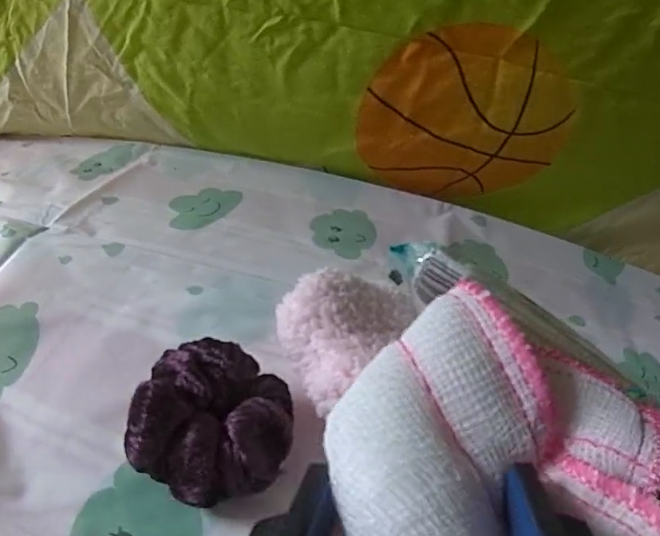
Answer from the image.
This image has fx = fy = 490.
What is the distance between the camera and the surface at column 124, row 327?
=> Maybe 21.4 cm.
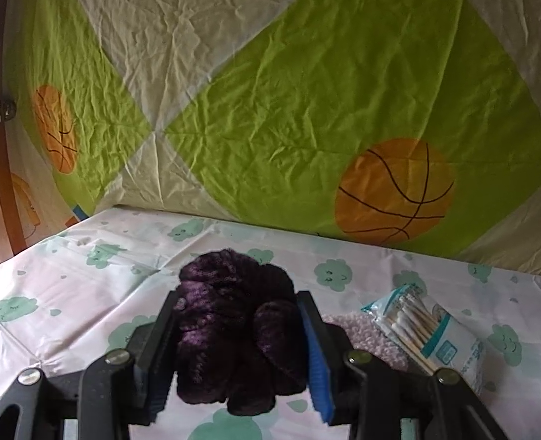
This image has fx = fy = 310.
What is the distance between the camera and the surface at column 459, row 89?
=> Maybe 26.8 cm.
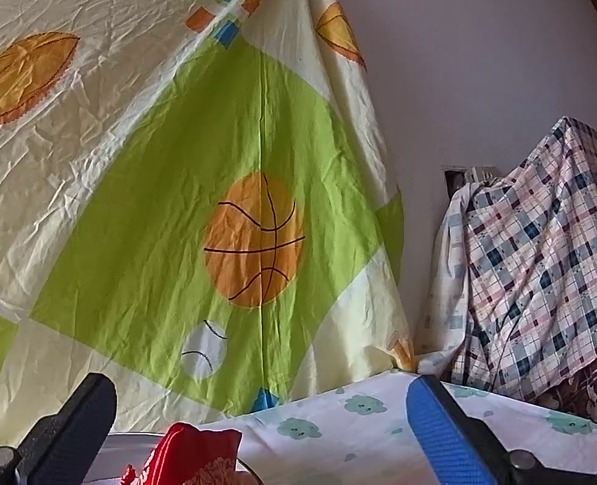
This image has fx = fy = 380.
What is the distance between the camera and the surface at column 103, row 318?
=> Maybe 39.4 cm.
